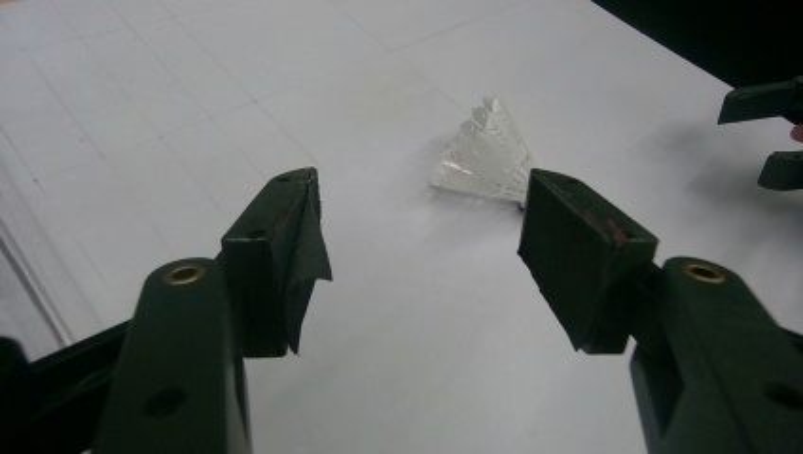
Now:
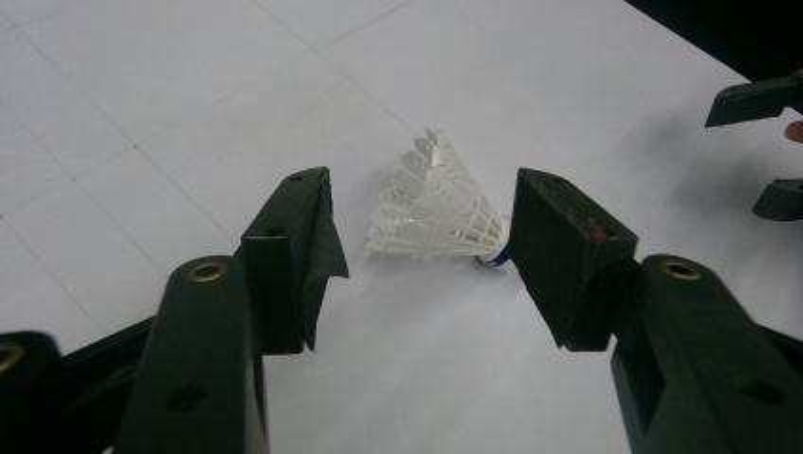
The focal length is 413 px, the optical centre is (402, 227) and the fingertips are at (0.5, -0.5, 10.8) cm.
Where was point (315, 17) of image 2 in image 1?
[390, 28]
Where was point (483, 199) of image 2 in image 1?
[527, 157]
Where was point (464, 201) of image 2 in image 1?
[510, 159]
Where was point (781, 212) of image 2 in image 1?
[782, 182]
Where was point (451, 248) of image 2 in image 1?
[498, 196]
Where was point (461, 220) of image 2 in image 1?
[506, 174]
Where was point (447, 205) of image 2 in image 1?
[496, 161]
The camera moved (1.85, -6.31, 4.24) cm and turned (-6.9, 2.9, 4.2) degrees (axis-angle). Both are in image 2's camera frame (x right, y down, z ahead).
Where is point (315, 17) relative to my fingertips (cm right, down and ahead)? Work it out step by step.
Same point in image 1: (390, 28)
Lens distortion: small
With the camera's turn undone = (390, 28) rotated by (6.9, -2.9, -4.2) degrees = (350, -36)
Parallax in y = -36 − 17 = -53 px
Pixels from centre = -36 − 227 = -263 px
Depth = (focal length × move down − pixels from centre × move ahead) ÷ parallax = (413 × (-6.31) − (-263) × 4.24) ÷ (-53) = (-2606.03 − (-1115.12)) ÷ (-53) = -1490.91 ÷ (-53) = 28.1 cm
Right of the camera = (x − centre x) × depth ÷ focal length = (315 − 402) × 28.1 ÷ 413 = -5.9 cm
Down from the camera = (y − centre y) × depth ÷ focal length = (17 − 227) × 28.1 ÷ 413 = -14.3 cm
Offset = (right, down, depth) − fingertips = (-5.9, -14.3, 28.1) − (0.5, -0.5, 10.8) = (-6.4, -13.8, 17.3) cm
Between the fingers? no
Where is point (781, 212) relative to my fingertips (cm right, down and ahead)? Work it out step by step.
Same point in image 1: (782, 182)
Lens distortion: small
With the camera's turn undone = (782, 182) rotated by (6.9, -2.9, -4.2) degrees = (748, 107)
Parallax in y = 107 − 212 = -105 px
Pixels from centre = 107 − 227 = -120 px
Depth = (focal length × move down − pixels from centre × move ahead) ÷ parallax = (413 × (-6.31) − (-120) × 4.24) ÷ (-105) = (-2606.03 − (-508.8)) ÷ (-105) = -2097.23 ÷ (-105) = 20.0 cm
Right of the camera ≈ 18.6 cm
Down from the camera ≈ -0.7 cm
Offset = (right, down, depth) − fingertips = (18.6, -0.7, 20.0) − (0.5, -0.5, 10.8) = (18.1, -0.2, 9.2) cm
Between the fingers? no
